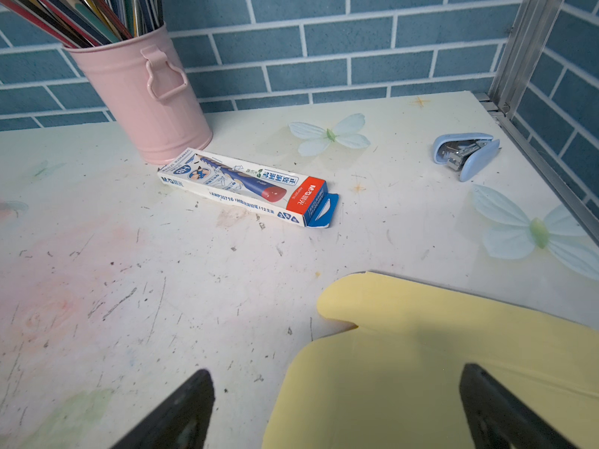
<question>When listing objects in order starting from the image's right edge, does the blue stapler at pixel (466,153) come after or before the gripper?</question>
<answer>before</answer>
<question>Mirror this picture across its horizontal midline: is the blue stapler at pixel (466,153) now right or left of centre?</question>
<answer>right</answer>
